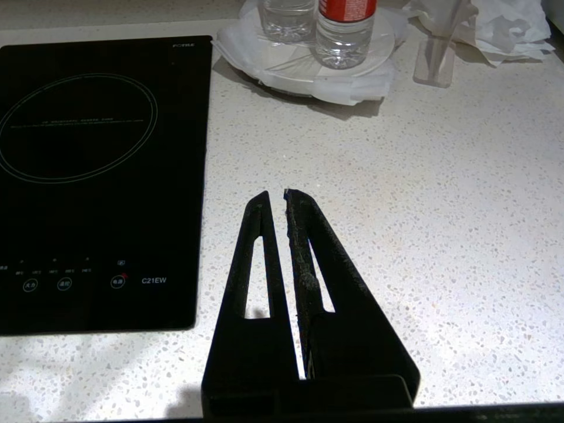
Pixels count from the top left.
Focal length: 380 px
Query: Order pixel x=549, y=104 and pixel x=69, y=400 by distance to the camera: which is closest?
Result: Pixel x=69, y=400.
Query: Order pixel x=161, y=156 and pixel x=550, y=343 by distance to the camera: which is closest?
Result: Pixel x=550, y=343.
Query: Order pixel x=231, y=198 and pixel x=145, y=348 by distance to the camera: which is closest?
Result: Pixel x=145, y=348.
Query: From the camera, how far is pixel x=338, y=70? [millimetres] Roughly is fine.
Result: ~465 mm.
Query: Find the distance between pixel x=338, y=70 and pixel x=549, y=104. [millimetres] Roughly is fine.
Result: ~257 mm.
